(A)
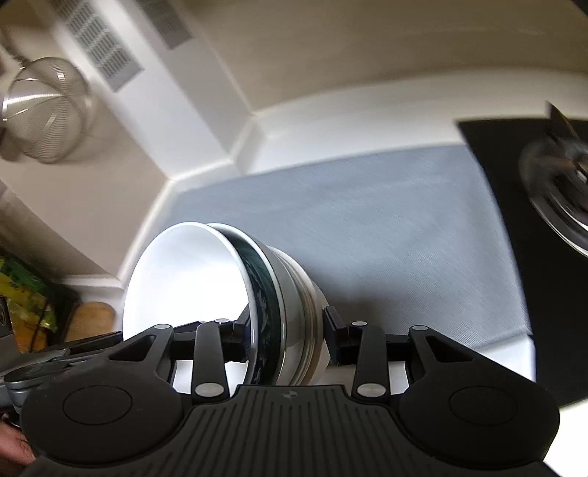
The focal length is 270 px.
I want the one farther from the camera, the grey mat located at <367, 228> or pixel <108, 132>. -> I'd go with pixel <108, 132>.
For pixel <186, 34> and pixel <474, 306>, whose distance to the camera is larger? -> That would be pixel <186, 34>.
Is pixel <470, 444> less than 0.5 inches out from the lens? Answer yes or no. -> no
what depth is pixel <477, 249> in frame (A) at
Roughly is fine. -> It's roughly 9 inches from the lens.
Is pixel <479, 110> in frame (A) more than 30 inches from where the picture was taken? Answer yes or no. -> no
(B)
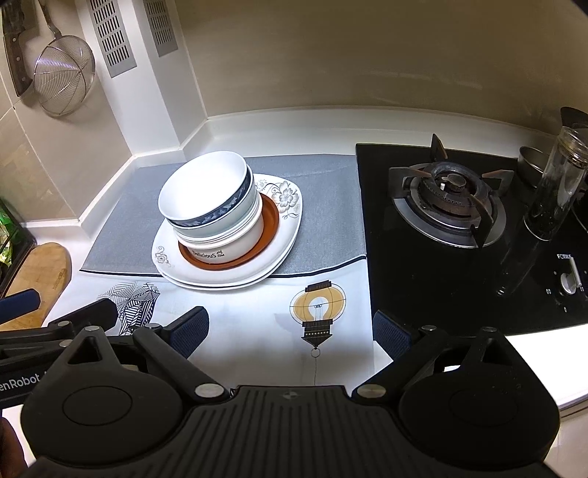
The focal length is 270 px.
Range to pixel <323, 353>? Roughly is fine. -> It's 11 inches away.
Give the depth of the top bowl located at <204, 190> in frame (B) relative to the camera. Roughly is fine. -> It's about 13 inches away.
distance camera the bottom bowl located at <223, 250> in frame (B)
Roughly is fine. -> Around 13 inches.
